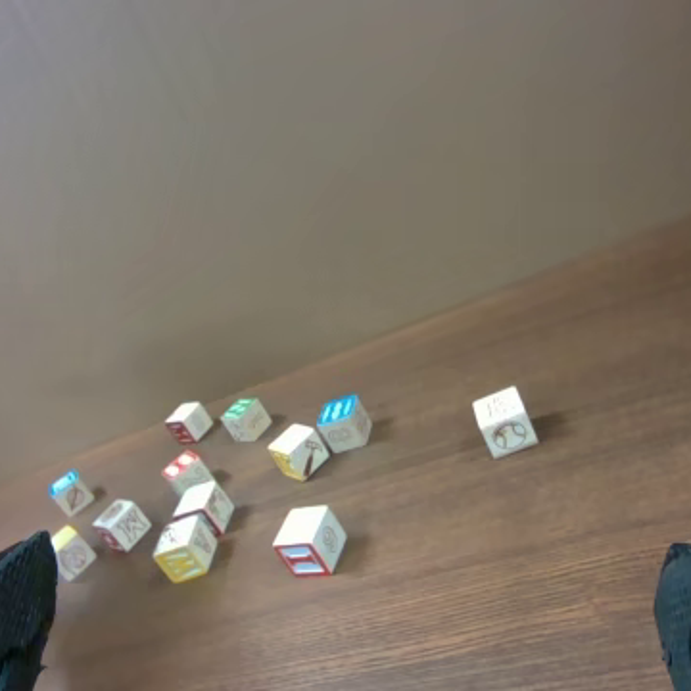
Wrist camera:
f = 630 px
[request] Imagine sliding the cream cube at [309, 544] to where the yellow-faced cube at [185, 548] is: how far left/right, up/down and forward/back does it go, by the camera's axes? Answer in cm. Use signs: + is right and down and forward. Return JSON.
[reply] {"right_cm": -9.0, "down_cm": 2.2, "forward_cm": 5.9}
[request] Should the gripper move right or left so that it ends up closer to the blue-faced cube at [344, 423]? Return JSON.
[reply] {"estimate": "left"}
[request] To head to the cream cube at [309, 544], should the blue-faced cube at [344, 423] move down or up in the image? Return JSON.
[reply] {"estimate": "down"}
